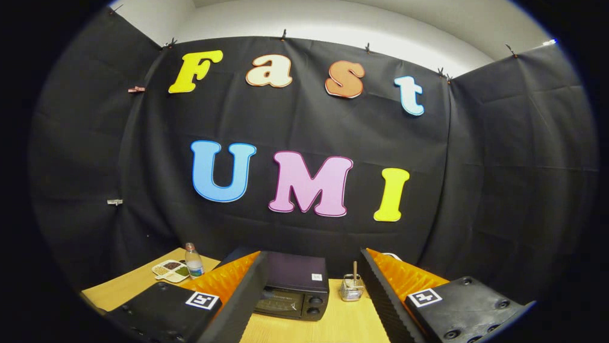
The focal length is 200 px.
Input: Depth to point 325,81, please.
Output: 88.0 cm.
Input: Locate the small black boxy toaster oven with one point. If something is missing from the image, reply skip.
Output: 293,293
